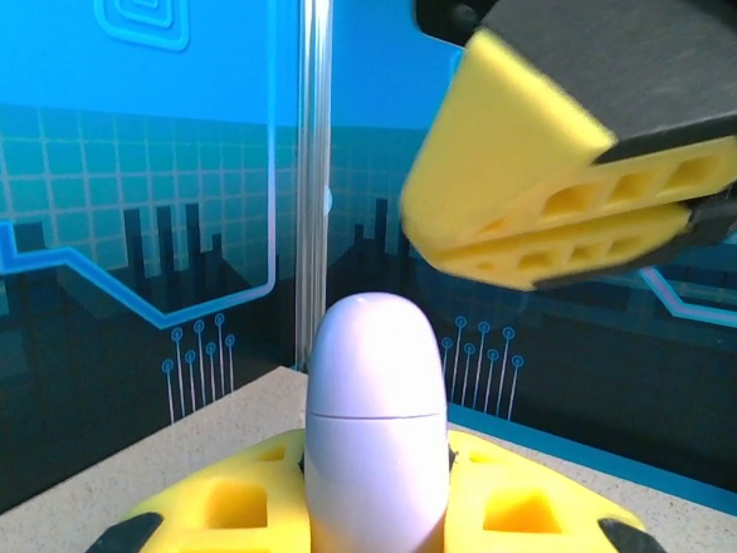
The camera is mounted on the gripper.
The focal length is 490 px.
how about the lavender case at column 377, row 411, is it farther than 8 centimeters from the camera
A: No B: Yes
A
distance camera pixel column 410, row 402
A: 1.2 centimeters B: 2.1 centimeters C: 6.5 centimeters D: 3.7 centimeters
C
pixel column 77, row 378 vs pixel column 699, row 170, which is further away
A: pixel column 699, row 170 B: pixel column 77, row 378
B
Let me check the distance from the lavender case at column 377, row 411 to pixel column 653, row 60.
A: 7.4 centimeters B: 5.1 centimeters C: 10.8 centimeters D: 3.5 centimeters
A
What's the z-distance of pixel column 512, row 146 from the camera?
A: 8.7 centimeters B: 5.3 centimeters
A
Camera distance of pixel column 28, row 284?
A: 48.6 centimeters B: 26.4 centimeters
A
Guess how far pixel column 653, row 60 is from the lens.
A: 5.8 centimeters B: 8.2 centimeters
B
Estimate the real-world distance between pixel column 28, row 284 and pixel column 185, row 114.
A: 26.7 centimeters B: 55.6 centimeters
A
